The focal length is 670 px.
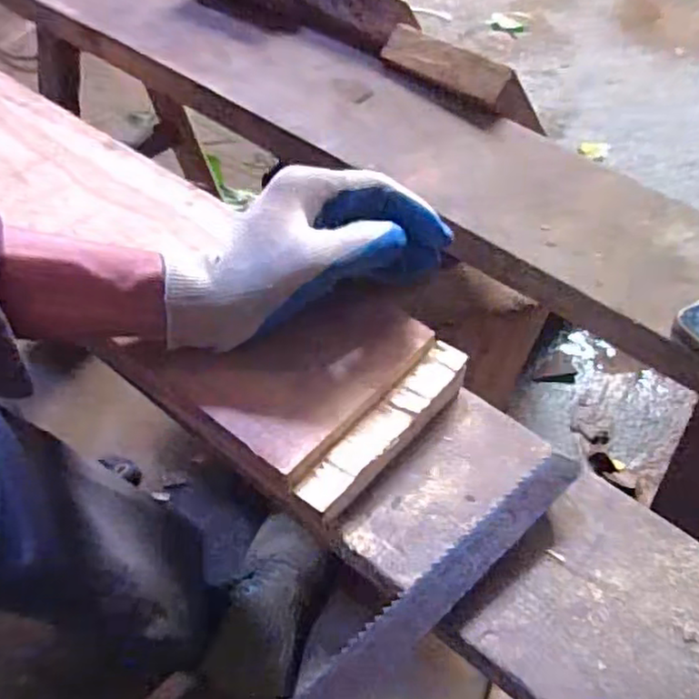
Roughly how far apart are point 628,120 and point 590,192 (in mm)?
1190

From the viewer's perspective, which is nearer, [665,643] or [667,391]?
[665,643]

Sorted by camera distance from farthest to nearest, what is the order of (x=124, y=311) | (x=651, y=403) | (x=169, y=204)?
(x=651, y=403) → (x=169, y=204) → (x=124, y=311)

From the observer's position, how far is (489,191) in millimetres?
560

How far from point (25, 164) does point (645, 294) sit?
0.454 metres

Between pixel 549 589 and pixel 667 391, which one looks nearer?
pixel 549 589

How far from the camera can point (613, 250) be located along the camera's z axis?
508 millimetres

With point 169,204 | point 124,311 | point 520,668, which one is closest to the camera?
point 520,668

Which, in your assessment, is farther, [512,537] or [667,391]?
[667,391]

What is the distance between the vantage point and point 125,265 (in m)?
0.347

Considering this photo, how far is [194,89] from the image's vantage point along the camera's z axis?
2.182ft

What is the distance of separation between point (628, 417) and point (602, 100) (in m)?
0.947

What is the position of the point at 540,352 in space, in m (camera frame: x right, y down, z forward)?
(0.313, 0.006, 1.083)

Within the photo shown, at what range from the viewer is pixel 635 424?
3.257 feet

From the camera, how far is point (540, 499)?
1.153 ft

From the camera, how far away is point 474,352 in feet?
2.184

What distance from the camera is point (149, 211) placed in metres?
0.479

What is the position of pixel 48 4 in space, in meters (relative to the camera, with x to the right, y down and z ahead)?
(-0.314, -0.359, 0.766)

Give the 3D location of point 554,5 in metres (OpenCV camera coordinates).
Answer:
(0.584, -0.964, 1.954)

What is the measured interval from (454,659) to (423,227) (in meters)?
0.557

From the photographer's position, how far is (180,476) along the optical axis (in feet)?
3.048

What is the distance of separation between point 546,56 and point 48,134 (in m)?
1.523

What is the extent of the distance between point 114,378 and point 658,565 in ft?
2.868
